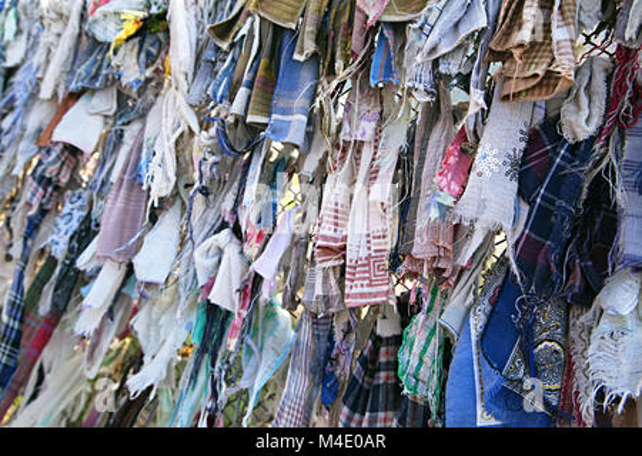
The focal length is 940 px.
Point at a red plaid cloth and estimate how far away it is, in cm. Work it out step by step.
Location: (373, 386)
Edge pixels: (363, 426), (387, 338)
Size in the image = sqrt((387 - 363)**2 + (426 - 338)**2) = 91 px
Real size ~ 11.4 cm
Depth = focal length * real size / size in the image = 940 * 11.4 / 91 = 117.8 cm
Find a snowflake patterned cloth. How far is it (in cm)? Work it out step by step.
Location: (497, 166)
Edge pixels: (481, 227), (514, 103)
Size in the image = sqrt((514 - 481)**2 + (227 - 103)**2) = 128 px
Real size ~ 13.5 cm
Depth = focal length * real size / size in the image = 940 * 13.5 / 128 = 99.1 cm
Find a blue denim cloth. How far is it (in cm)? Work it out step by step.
Location: (498, 361)
Edge pixels: (504, 281), (512, 426)
Size in the image = sqrt((512 - 504)**2 + (426 - 281)**2) = 145 px
Real size ~ 15.9 cm
Depth = focal length * real size / size in the image = 940 * 15.9 / 145 = 103.1 cm
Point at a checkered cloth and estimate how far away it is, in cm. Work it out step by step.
Location: (548, 205)
Edge pixels: (538, 298), (558, 116)
Size in the image = sqrt((558 - 538)**2 + (298 - 116)**2) = 183 px
Real size ~ 19.2 cm
Depth = focal length * real size / size in the image = 940 * 19.2 / 183 = 98.6 cm
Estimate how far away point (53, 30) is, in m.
1.516
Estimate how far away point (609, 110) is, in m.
0.972
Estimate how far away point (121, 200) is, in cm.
139.5
